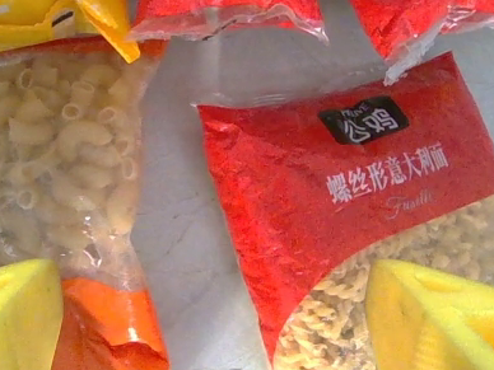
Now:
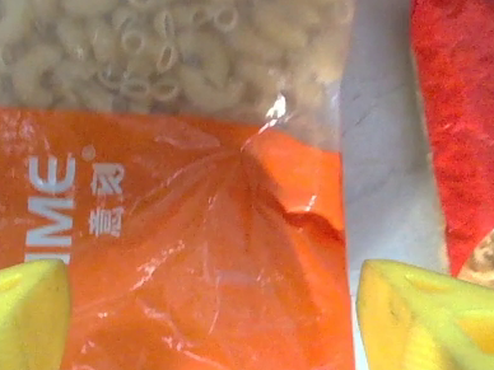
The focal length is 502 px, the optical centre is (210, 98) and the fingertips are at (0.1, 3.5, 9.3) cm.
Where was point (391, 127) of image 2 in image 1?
[207, 238]
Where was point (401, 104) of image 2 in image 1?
[213, 217]
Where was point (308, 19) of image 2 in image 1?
[101, 182]
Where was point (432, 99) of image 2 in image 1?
[229, 215]
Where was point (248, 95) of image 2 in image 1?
[59, 255]
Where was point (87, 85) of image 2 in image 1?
out of view
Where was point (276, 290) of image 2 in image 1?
out of view
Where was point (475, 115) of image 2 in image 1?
[259, 227]
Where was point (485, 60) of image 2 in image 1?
[259, 181]
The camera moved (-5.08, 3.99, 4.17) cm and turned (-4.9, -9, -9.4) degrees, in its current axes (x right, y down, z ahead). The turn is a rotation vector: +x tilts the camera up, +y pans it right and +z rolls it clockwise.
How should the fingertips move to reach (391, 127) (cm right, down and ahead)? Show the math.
Match in image 1: (207, 238)
Lens distortion: small
Without the rotation = (207, 238) rotated by (4.9, 9, 9.4) degrees = (266, 198)
Shift in x = 266 - 391 = -125 px
Pixels from centre = 266 - 210 = 56 px
Depth = (focal length * move right - pixels from centre * move ahead) / shift = (502 * (-5.08) - 56 * 4.17) / (-125) = (-2550.16 - 233.52) / (-125) = -2783.68 / (-125) = 22.3 cm
Right of the camera = (x - centre x) * depth / focal length = (391 - 210) * 22.3 / 502 = 8.0 cm
Down from the camera = (y - centre y) * depth / focal length = (127 - 98) * 22.3 / 502 = 1.3 cm
Offset = (right, down, depth) - fingertips = (8.0, 1.3, 22.3) - (0.1, 3.5, 9.3) = (7.9, -2.2, 13.0) cm
If I closed now, would that point be between the fingertips? no
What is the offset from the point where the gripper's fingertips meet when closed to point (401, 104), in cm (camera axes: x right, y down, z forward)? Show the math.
Match in image 1: (213, 217)
Lens distortion: small
Without the rotation = (213, 217) rotated by (4.9, 9, 9.4) degrees = (276, 179)
Shift in x = 276 - 401 = -125 px
Pixels from centre = 276 - 210 = 66 px
Depth = (focal length * move right - pixels from centre * move ahead) / shift = (502 * (-5.08) - 66 * 4.17) / (-125) = (-2550.16 - 275.22) / (-125) = -2825.38 / (-125) = 22.6 cm
Right of the camera = (x - centre x) * depth / focal length = (401 - 210) * 22.6 / 502 = 8.6 cm
Down from the camera = (y - centre y) * depth / focal length = (104 - 98) * 22.6 / 502 = 0.3 cm
Offset = (right, down, depth) - fingertips = (8.6, 0.3, 22.6) - (0.1, 3.5, 9.3) = (8.5, -3.2, 13.3) cm
If I closed now, would that point be between the fingertips? no
